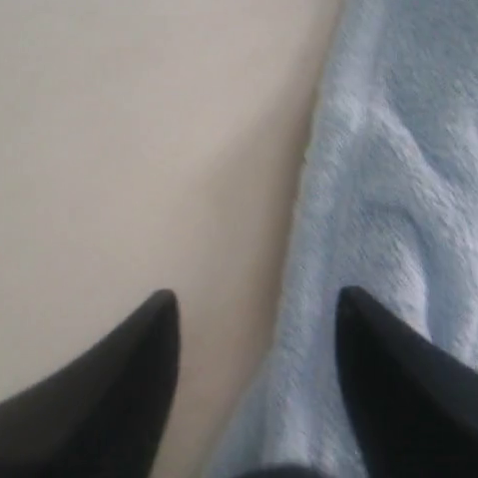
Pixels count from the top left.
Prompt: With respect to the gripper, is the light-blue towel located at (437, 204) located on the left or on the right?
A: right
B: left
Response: A

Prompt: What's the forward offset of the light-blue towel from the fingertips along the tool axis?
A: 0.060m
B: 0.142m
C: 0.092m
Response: C

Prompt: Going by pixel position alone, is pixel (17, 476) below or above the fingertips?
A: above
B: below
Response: B

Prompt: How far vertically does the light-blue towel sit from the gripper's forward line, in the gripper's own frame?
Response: up: 0.005m

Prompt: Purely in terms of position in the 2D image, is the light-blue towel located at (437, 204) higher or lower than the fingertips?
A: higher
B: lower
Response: A

